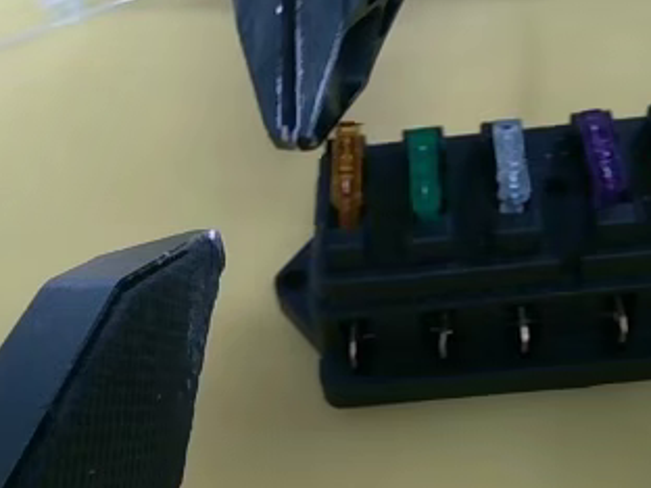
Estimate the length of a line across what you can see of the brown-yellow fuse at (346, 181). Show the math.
Physical size ≈ 2.0 cm
Edge pixels: (346, 124), (346, 228)
Size in the image = 228 - 124 = 104 px
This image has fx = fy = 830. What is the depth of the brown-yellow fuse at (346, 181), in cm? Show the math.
Distance = focal length * physical size / size in the image = 830 * 2.0 / 104 = 16.0 cm
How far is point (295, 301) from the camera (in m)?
0.170
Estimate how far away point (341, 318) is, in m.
0.150
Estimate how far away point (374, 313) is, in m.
0.149
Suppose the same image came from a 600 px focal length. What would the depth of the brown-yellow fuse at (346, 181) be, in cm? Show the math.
Distance = focal length * physical size / size in the image = 600 * 2.0 / 104 = 11.5 cm
